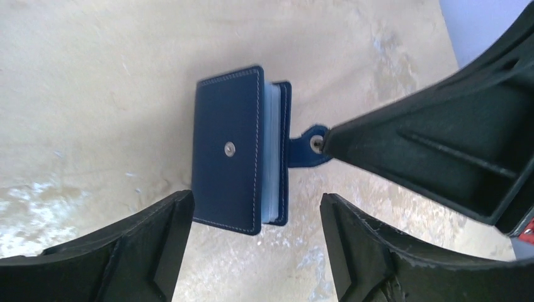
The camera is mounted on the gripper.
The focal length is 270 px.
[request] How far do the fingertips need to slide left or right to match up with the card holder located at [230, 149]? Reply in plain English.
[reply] In the left-right direction, the card holder is displaced from the claw by 1.8 cm to the left.
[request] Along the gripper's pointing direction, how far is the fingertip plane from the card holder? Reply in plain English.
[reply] The gripper's remaining advance to be level with the card holder is 3.6 cm.
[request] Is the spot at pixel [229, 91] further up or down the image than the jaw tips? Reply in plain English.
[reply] The spot at pixel [229, 91] is further up in the image.
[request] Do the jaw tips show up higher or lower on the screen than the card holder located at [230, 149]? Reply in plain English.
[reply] In the photo, the jaw tips appear lower than the card holder located at [230, 149].
